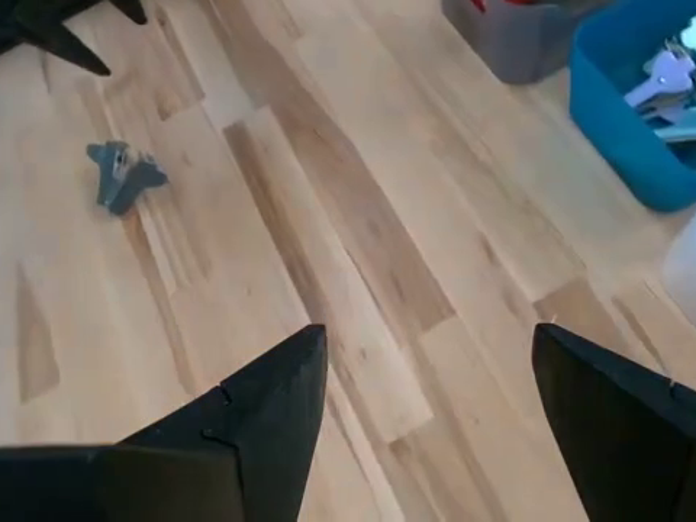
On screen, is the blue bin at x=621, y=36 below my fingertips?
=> no
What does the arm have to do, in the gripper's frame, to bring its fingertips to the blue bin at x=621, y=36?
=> right by 5.5 inches, then up by 3.4 inches, then forward by 9.6 inches
